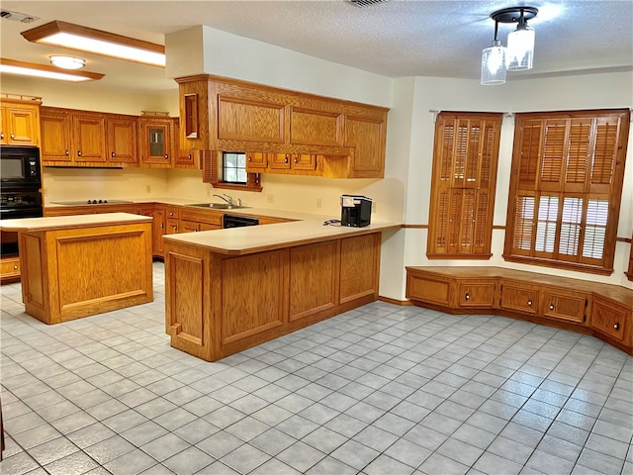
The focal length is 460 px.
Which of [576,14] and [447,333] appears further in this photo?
[447,333]

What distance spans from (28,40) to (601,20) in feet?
14.3

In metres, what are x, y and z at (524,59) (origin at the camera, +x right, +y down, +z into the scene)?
(1.23, -1.05, 2.73)

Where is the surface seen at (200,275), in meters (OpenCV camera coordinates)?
(-0.92, 0.30, 3.64)

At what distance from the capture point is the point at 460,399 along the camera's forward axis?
3.16 meters

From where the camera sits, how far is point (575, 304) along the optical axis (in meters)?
4.49

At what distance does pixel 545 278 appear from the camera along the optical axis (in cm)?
482

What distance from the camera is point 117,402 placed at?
3.00 metres

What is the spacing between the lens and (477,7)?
2.78 metres

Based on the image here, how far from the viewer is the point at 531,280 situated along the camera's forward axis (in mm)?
4746

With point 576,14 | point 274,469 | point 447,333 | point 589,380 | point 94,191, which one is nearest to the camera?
point 274,469

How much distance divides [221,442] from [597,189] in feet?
13.8

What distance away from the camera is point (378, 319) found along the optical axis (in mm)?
4844

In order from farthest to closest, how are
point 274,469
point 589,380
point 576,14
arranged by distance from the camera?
point 589,380
point 576,14
point 274,469

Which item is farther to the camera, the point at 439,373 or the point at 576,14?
the point at 439,373

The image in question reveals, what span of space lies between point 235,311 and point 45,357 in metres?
1.53

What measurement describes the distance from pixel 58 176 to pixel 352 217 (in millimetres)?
4490

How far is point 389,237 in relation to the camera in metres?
5.37

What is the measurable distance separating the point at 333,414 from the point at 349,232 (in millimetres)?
2027

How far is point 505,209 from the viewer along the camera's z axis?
5.19m

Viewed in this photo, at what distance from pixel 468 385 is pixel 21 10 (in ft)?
13.4

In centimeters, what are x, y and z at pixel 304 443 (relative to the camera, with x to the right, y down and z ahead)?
(-7, 116, 260)

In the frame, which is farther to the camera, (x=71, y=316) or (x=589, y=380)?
(x=71, y=316)
